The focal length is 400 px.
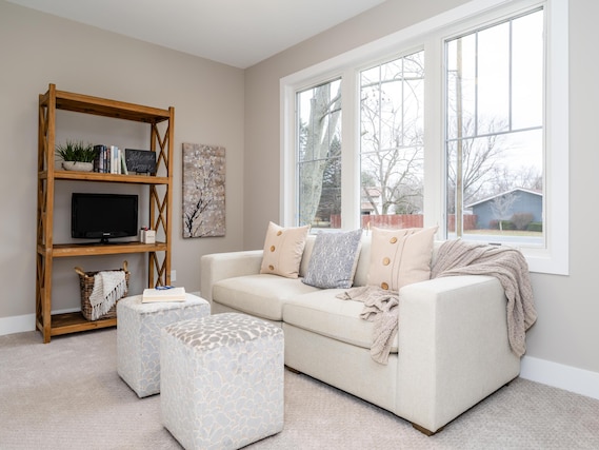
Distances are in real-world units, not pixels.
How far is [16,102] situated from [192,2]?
1695 millimetres

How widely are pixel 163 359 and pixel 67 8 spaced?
3207 mm

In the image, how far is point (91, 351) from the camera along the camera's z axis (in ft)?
9.50

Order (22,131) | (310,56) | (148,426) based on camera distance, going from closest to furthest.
(148,426) → (22,131) → (310,56)

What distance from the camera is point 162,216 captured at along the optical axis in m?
4.00

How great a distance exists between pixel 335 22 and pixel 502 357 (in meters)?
3.04

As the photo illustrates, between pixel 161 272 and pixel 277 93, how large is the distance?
7.41 feet

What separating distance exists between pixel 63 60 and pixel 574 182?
4074mm

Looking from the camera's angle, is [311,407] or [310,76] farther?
[310,76]

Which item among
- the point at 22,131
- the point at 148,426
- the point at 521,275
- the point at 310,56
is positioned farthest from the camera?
the point at 310,56

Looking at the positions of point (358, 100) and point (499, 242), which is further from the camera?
point (358, 100)

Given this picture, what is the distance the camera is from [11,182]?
3.31m

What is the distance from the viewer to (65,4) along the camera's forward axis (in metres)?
3.32

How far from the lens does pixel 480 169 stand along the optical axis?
278 centimetres

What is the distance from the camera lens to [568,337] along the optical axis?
7.56 feet

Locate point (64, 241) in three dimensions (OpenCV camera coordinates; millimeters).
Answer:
(-2104, 151, 3561)

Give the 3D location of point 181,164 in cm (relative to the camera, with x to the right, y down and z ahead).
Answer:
(-128, -65, 431)

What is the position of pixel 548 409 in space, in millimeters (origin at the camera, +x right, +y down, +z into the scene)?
(1279, 945, 2068)

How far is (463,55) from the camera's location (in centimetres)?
288

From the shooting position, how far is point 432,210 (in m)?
2.98

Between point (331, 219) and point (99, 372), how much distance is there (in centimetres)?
230

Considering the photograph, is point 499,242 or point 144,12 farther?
point 144,12

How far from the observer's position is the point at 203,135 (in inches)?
176
